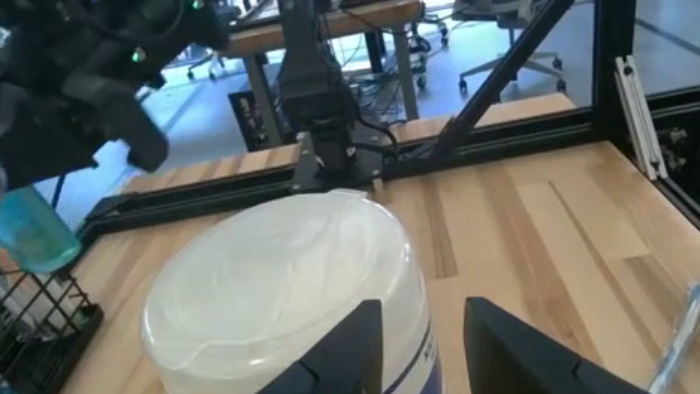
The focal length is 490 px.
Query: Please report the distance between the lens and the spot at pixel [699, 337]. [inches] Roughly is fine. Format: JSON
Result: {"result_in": 13}
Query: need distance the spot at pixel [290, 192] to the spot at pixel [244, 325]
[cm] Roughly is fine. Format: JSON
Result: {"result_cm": 51}
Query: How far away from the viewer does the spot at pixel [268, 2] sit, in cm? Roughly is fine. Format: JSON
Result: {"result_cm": 236}
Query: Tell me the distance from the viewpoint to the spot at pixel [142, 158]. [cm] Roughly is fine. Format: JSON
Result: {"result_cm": 28}
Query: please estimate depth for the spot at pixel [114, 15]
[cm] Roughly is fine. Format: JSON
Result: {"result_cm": 31}
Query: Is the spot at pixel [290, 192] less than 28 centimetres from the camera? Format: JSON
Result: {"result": false}
